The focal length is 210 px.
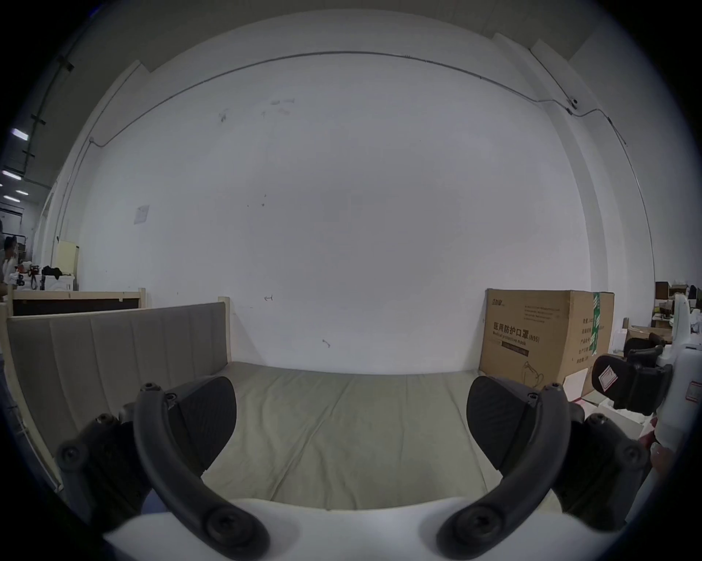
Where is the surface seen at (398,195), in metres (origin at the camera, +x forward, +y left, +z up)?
(1.101, -0.270, 0.492)

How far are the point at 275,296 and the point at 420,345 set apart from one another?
84.2 cm

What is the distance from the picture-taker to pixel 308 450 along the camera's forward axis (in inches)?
17.50

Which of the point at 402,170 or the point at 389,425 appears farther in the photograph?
the point at 402,170

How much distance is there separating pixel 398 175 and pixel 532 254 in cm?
106.6

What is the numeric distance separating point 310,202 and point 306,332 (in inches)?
28.36

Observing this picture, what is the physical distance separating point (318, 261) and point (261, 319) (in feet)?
1.496

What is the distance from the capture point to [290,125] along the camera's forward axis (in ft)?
3.689

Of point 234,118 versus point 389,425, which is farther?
point 234,118

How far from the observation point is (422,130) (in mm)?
1116

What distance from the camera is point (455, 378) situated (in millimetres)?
949

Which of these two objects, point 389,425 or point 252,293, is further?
point 252,293

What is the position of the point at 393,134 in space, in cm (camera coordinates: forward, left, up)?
(111.6, -27.4, 95.3)

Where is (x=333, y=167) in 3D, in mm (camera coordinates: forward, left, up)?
(1109, 104, 675)

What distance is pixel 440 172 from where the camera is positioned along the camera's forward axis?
1.104 metres

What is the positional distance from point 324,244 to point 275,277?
0.322m

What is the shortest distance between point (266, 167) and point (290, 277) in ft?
2.388

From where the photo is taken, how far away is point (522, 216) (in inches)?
42.57

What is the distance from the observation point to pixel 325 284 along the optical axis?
1087 mm

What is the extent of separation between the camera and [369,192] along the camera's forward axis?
3.615 feet

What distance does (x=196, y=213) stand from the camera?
1.107m
